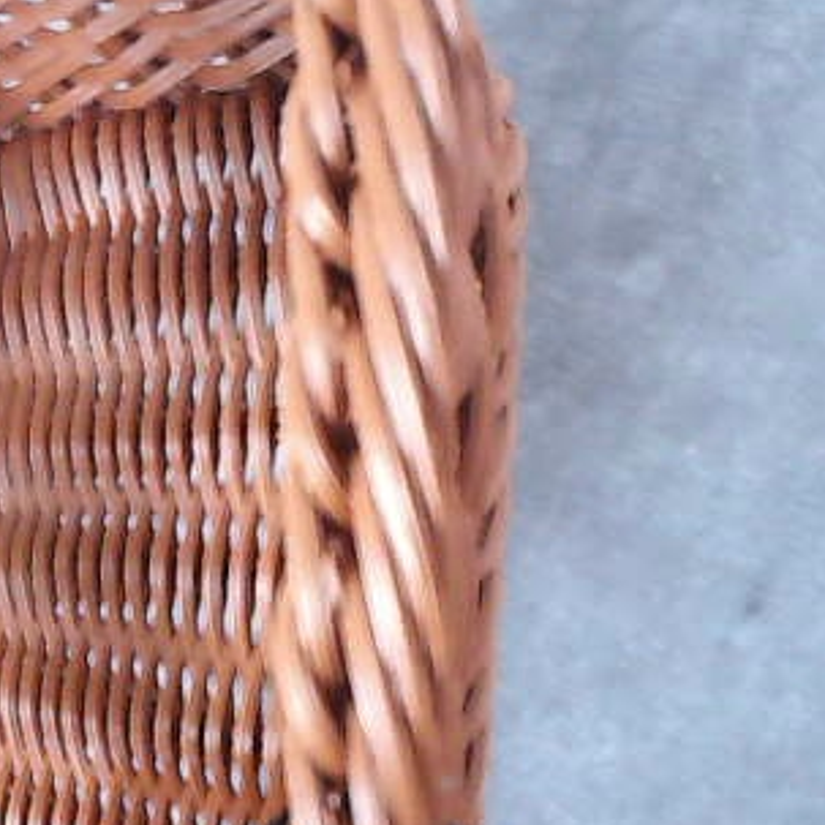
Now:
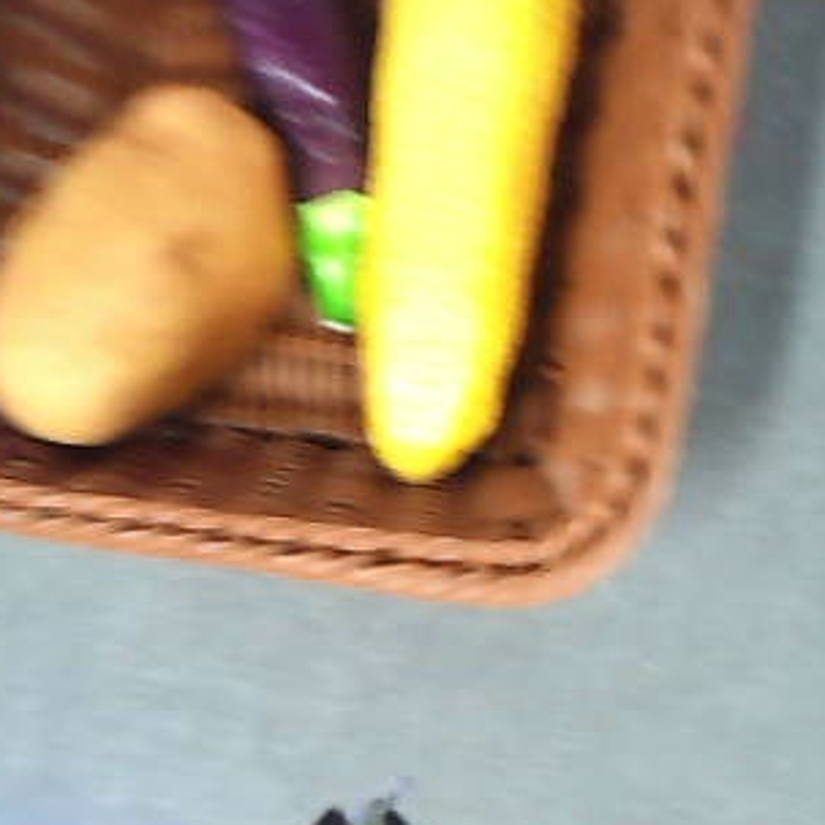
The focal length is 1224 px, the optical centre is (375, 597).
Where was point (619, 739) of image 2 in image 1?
out of view
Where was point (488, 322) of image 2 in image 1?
out of view
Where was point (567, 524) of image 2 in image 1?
out of view
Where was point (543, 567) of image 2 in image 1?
out of view
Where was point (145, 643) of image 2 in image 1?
out of view
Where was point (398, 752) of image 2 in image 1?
out of view
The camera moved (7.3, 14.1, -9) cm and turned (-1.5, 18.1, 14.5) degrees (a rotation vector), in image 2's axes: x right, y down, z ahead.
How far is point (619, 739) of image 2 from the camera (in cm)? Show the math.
In image 1: out of view, so can't triangulate
Depth ≈ 32.7 cm
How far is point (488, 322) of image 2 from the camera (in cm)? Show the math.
In image 1: out of view, so can't triangulate
Depth ≈ 28.9 cm
